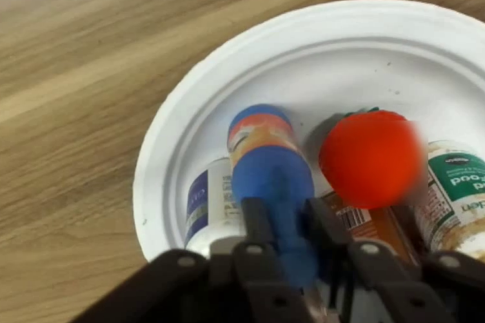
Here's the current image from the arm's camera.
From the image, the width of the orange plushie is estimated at 4.4cm.
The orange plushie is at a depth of 20.4cm.
